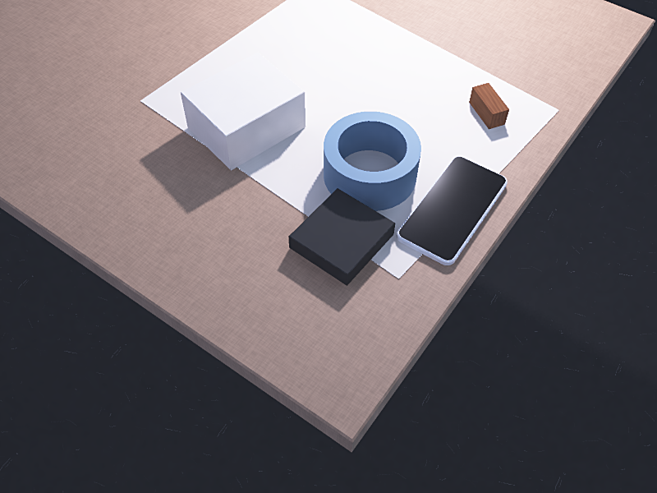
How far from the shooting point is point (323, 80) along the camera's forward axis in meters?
0.918

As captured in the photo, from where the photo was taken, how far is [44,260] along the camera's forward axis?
1842mm

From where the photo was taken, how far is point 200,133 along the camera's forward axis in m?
0.841

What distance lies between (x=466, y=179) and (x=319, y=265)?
0.203 metres

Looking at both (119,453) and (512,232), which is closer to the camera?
(119,453)

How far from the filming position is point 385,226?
0.756 metres

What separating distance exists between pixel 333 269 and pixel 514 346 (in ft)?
3.582

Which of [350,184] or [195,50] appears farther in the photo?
[195,50]

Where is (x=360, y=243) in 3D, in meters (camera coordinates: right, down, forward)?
(0.034, -0.003, 0.743)

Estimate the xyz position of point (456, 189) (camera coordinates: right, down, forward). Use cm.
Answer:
(14.3, -6.4, 80.5)

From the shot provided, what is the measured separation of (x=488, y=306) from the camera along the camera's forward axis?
1775 millimetres

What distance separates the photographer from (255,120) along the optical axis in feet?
2.619

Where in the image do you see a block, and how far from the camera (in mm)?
[489,105], 859 mm

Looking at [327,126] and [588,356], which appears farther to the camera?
[588,356]

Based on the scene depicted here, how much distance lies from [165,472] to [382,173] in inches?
40.49

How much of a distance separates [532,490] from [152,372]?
87.8cm

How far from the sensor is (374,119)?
31.93 inches

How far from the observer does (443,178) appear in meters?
0.814
